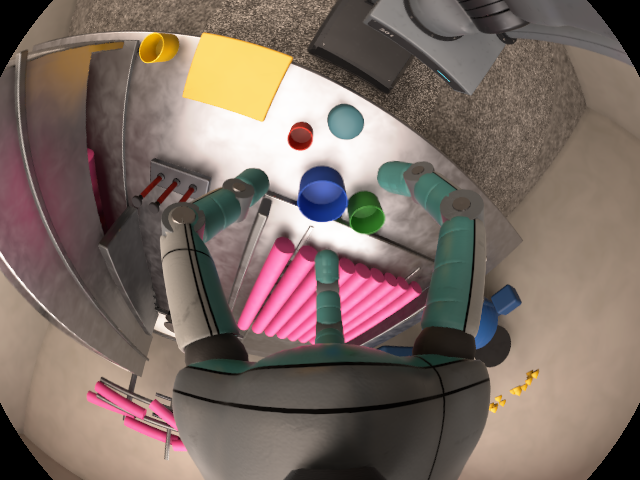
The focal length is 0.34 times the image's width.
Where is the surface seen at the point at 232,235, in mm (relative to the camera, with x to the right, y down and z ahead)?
(-318, -16, 742)

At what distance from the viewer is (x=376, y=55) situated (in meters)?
0.716

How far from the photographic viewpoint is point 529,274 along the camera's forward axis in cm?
130.3

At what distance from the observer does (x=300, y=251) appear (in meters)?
0.702

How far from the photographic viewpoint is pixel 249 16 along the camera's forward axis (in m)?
0.687

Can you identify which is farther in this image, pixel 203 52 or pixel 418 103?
pixel 418 103

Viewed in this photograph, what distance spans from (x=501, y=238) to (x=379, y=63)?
1.005 meters

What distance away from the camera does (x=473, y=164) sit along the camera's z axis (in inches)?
52.44

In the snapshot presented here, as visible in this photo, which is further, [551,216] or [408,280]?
[551,216]

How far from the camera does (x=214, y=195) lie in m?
0.084

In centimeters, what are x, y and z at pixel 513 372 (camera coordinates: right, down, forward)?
(169.6, 116.1, 108.9)

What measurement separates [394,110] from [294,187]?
0.978m

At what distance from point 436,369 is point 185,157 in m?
0.701

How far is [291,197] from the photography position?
64.1 centimetres

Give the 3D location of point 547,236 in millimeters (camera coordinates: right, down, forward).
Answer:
(2087, -32, 1193)

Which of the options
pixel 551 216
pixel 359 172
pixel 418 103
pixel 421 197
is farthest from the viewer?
pixel 551 216

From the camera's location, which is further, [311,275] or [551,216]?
[551,216]

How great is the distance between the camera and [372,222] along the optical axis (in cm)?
66.3

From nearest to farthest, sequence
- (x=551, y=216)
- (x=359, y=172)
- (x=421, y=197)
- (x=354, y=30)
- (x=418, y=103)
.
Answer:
(x=421, y=197) → (x=359, y=172) → (x=354, y=30) → (x=418, y=103) → (x=551, y=216)

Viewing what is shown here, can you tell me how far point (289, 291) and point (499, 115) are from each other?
1.847 meters

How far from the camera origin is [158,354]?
1767 mm

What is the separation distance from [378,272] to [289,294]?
1.190 ft

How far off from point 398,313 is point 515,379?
1.526 metres
